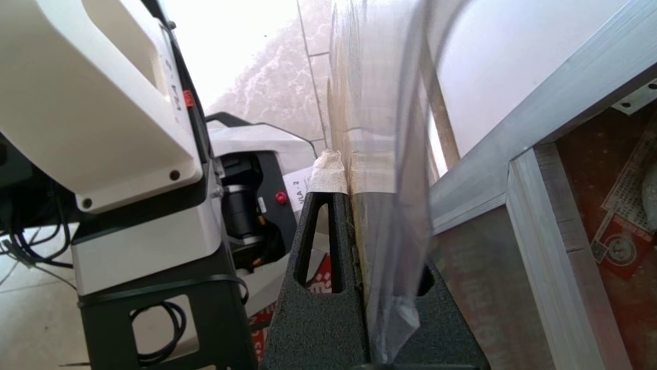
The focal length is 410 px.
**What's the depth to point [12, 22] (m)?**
about 0.200 m

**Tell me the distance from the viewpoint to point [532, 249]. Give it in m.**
about 0.347 m

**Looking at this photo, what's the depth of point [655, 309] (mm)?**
about 320 mm

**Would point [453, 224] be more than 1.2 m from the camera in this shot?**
no

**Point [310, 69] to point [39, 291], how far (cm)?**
about 115.5 cm

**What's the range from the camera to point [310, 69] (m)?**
about 1.468 m

